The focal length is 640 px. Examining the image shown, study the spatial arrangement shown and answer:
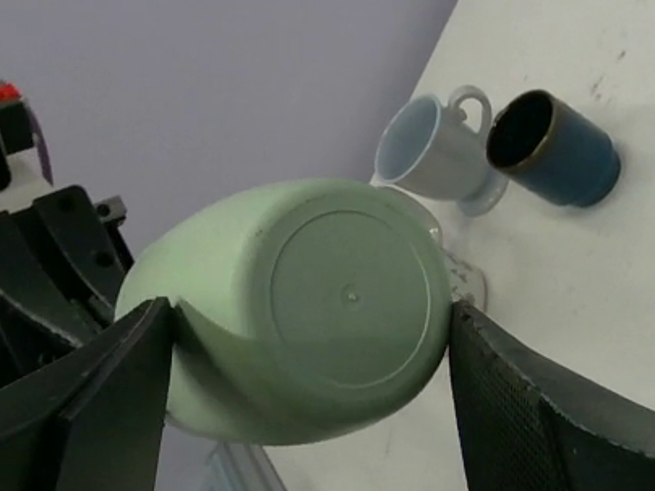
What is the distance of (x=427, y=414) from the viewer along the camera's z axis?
1.758 feet

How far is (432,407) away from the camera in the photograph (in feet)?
1.748

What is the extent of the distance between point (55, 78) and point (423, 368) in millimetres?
659

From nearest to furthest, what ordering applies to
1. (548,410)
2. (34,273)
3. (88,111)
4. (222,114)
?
(548,410) → (34,273) → (88,111) → (222,114)

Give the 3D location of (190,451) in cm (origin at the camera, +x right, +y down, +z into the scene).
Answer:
(-17.9, 26.9, 83.6)

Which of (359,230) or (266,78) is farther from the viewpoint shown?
(266,78)

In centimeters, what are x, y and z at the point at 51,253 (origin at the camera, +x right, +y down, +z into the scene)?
(-11.4, 0.3, 25.9)

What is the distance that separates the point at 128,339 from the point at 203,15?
26.59 inches

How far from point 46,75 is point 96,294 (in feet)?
1.697

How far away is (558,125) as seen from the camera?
422 millimetres

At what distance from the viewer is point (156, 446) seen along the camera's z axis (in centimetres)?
12.7

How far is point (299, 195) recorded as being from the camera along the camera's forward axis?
0.447ft

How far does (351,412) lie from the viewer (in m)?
0.130

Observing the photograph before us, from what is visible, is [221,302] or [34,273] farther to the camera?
[34,273]

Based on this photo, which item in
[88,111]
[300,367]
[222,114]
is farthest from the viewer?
[222,114]

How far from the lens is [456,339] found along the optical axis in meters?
0.135

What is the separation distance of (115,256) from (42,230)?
3.3 centimetres

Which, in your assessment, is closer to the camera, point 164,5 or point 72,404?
point 72,404

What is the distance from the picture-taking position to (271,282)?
0.129 meters

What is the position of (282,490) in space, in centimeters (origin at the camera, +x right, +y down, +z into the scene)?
(-4.7, 25.6, 67.4)

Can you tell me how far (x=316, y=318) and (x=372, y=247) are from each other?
0.065 ft

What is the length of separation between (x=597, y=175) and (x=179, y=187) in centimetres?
47.5

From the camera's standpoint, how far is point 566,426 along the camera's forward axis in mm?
77
